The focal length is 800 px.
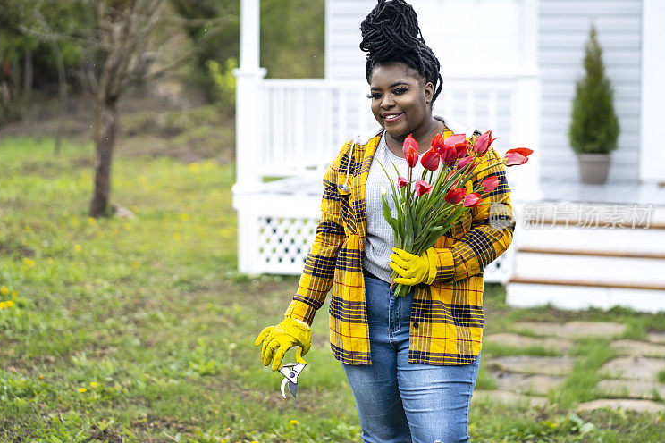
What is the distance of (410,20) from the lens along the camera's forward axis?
2.33 meters

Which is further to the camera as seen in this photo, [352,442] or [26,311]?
[26,311]

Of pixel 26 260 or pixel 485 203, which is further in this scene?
pixel 26 260

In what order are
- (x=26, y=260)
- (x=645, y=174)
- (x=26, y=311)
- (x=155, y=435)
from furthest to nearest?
(x=645, y=174) → (x=26, y=260) → (x=26, y=311) → (x=155, y=435)

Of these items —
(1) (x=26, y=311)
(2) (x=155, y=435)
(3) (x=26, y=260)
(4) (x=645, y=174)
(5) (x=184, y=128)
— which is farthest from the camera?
(5) (x=184, y=128)

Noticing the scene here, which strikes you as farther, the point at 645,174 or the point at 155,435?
the point at 645,174

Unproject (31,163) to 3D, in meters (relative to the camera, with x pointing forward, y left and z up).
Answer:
(13.36, 5.01, 0.96)

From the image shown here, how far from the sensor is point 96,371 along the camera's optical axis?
4411 mm

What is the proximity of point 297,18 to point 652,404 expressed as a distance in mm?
17002

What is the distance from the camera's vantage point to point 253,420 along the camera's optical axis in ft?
12.9

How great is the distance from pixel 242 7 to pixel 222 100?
36.5 feet

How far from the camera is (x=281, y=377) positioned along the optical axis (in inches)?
182

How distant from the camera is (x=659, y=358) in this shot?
16.2 feet

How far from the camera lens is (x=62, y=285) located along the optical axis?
6.29 meters

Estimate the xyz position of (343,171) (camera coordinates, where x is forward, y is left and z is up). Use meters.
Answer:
(2.43, -0.03, 0.15)

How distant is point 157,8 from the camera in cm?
960

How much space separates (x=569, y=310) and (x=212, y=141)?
38.1 feet

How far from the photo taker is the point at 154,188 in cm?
1221

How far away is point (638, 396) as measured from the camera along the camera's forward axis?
14.0ft

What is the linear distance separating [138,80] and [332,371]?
5.79 m

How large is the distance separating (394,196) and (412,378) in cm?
51

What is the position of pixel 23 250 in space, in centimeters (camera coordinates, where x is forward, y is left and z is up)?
(736, 283, -27)

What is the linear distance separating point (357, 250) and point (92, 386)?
7.82 feet
